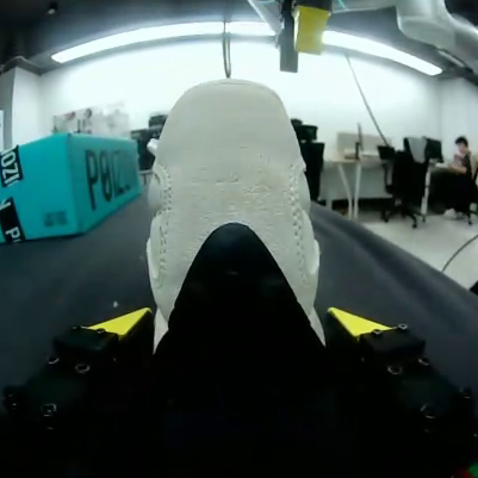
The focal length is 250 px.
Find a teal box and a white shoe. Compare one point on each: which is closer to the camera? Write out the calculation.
Teal box: pixel (47, 187), depth ≈ 29.6 cm
White shoe: pixel (230, 166), depth ≈ 8.2 cm
Comparison: 8.2 < 29.6
Closer: white shoe
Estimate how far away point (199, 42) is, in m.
2.668
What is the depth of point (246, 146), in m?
0.082
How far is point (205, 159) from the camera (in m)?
0.082
